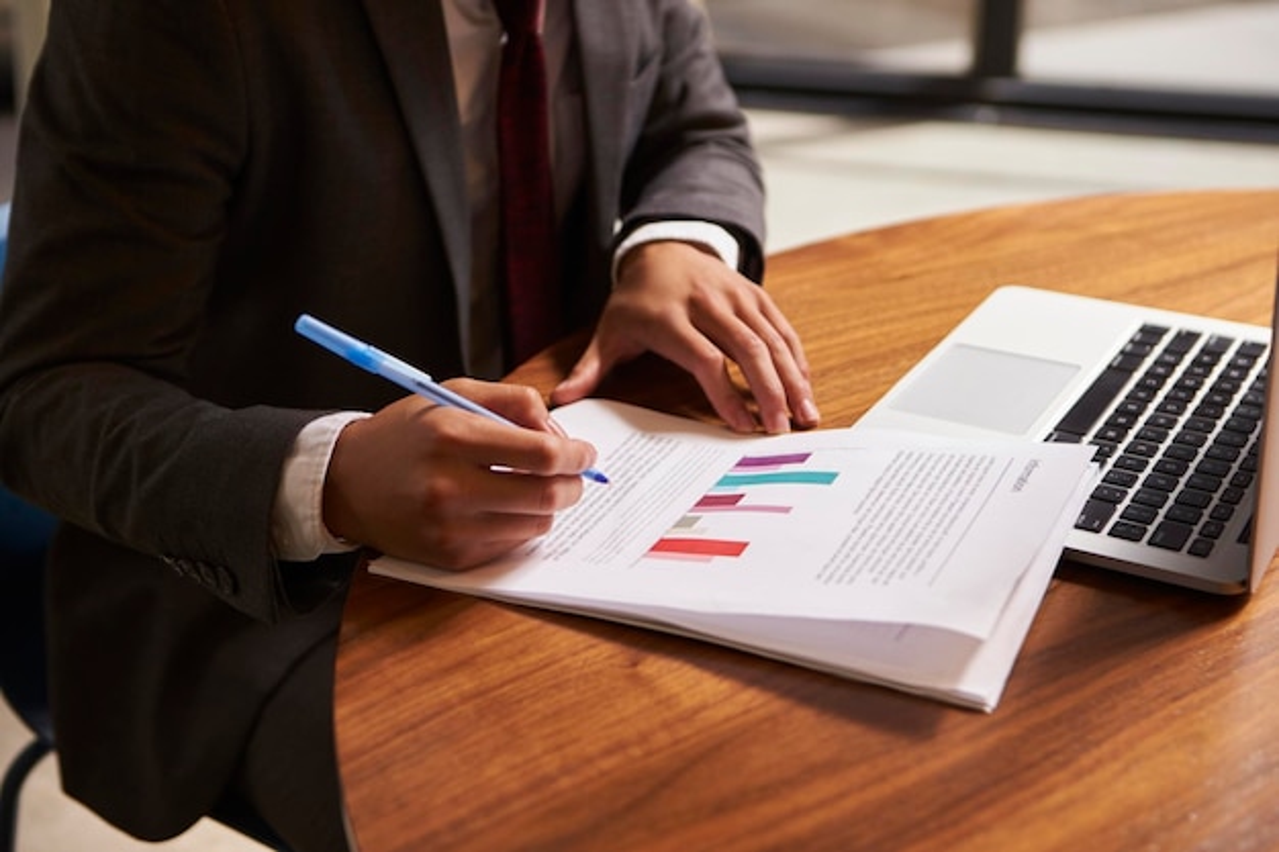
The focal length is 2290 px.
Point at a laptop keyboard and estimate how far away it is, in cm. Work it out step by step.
Location: (1171, 438)
Opposite edges: (1143, 540), (1202, 334)
Apparent size = sqrt((1202 - 1143)^2 + (540 - 334)^2) = 214 px
Real size: about 9.4 cm
Distance from the camera = focal length * real size / apparent size = 2290 * 9.4 / 214 = 100.6 cm
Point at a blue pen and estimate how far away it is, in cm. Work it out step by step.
Location: (397, 372)
Opposite edges: (295, 323), (605, 479)
Apparent size = sqrt((605 - 295)^2 + (479 - 323)^2) = 347 px
Real size: about 14.2 cm
Distance from the camera = focal length * real size / apparent size = 2290 * 14.2 / 347 = 93.7 cm
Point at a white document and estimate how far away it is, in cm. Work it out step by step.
Location: (808, 548)
Opposite edges: (379, 560), (1059, 554)
Apparent size = sqrt((1059 - 379)^2 + (560 - 554)^2) = 680 px
Real size: about 27.2 cm
Distance from the camera = focal length * real size / apparent size = 2290 * 27.2 / 680 = 91.6 cm
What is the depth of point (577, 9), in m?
1.26
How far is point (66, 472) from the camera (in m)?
1.03
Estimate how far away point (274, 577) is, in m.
0.96
